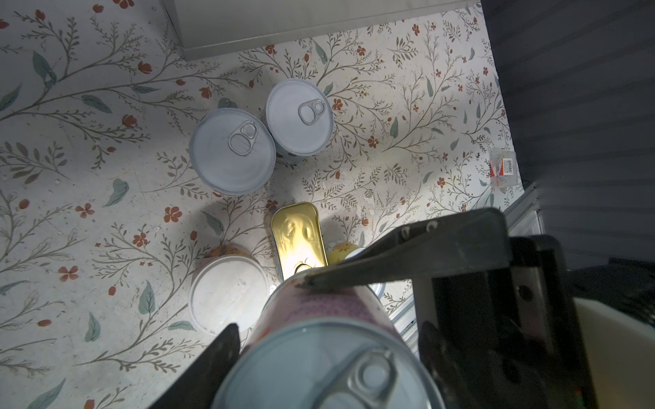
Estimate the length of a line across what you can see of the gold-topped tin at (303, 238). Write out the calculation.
True size ≈ 5.1 cm
Edge pixels: (276, 245), (320, 234)
Size in the image = √((320 − 276)² + (245 − 234)²) = 45 px
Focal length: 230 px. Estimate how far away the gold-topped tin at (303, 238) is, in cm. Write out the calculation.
Distance = focal length × true size / size in the image = 230 × 5.1 / 45 = 26.1 cm
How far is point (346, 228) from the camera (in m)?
0.337
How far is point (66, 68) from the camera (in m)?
0.206
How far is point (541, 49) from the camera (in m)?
0.472
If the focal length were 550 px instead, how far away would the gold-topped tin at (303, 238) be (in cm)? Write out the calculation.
Distance = focal length × true size / size in the image = 550 × 5.1 / 45 = 62.3 cm
